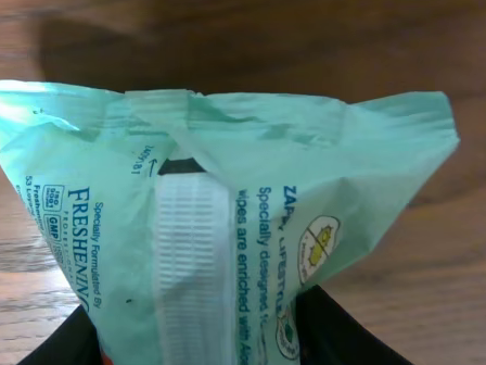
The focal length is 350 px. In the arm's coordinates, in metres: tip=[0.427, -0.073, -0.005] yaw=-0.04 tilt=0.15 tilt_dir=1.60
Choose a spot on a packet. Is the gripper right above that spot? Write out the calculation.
Packet: pixel (192, 248)
Spot straight below the gripper: (197, 286)
Error right in the image ≈ 0.000 m
Error up in the image ≈ 0.029 m
Image right, in the arm's axes = (cos(yaw), sin(yaw)) = (cos(-0.04), sin(-0.04)) = (0.999, -0.040)
Image up, in the arm's axes = (-sin(yaw), cos(yaw)) = (0.040, 0.999)
Move = error right * image right + error up * image up = 0.000 * (0.999, -0.040) + 0.029 * (0.040, 0.999) = (0.001, 0.029) m
Goal = tip + move = (0.427, -0.073) + (0.001, 0.029) = (0.428, -0.044) m
Length of the move = sqrt(0.001^2 + 0.029^2) = 0.029 m
Lined up (within 0.02 m)? 0.029 >= 0.02, so no
